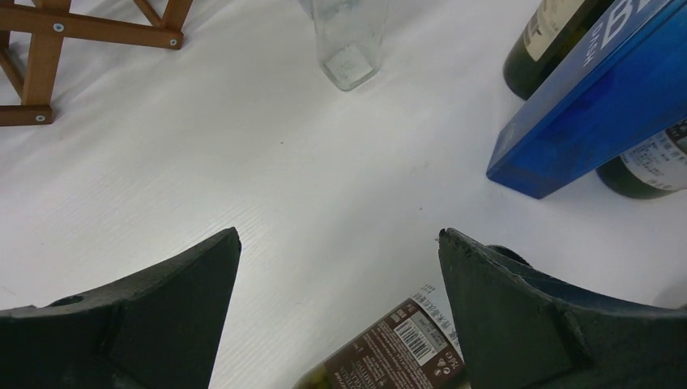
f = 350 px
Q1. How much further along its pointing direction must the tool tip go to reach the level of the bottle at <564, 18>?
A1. Approx. 21.1 centimetres

